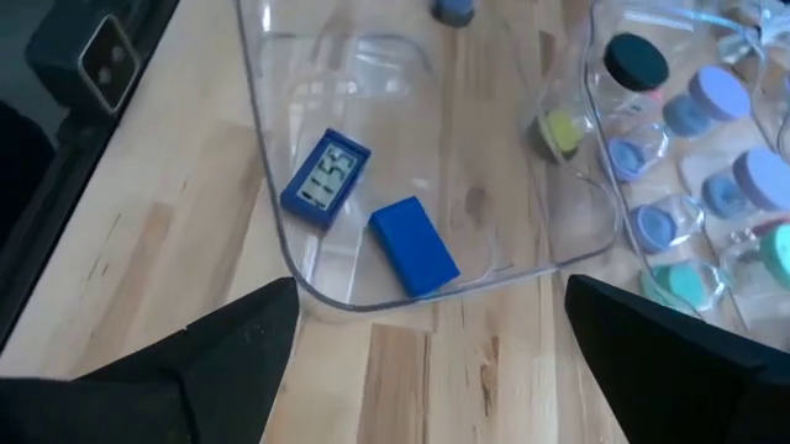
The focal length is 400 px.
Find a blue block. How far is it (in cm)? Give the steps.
Location: (414, 247)
Endpoints: (389, 206), (436, 289)
Span in pixels = sqrt((436 - 389)^2 + (289 - 206)^2) = 95 px
Actual span: about 6.2 cm
Distance = focal length * actual span / span in pixels = 400 * 6.2 / 95 = 26.1 cm
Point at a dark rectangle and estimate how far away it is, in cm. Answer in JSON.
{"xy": [109, 64], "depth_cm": 22.8}
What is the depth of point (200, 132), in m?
0.265
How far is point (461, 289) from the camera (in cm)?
27.7
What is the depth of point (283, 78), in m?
0.300
